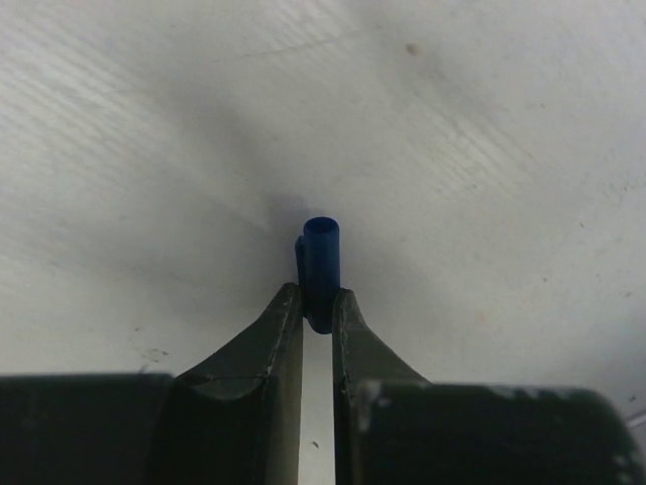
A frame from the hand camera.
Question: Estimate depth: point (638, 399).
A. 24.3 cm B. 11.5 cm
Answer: A. 24.3 cm

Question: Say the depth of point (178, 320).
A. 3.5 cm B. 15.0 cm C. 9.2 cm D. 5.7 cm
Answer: B. 15.0 cm

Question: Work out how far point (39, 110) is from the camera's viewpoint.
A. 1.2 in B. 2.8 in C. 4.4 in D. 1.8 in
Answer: C. 4.4 in

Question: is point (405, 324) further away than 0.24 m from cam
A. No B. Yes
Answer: A. No

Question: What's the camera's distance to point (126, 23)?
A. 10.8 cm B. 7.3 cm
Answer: A. 10.8 cm

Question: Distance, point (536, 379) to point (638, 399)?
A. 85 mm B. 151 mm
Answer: A. 85 mm

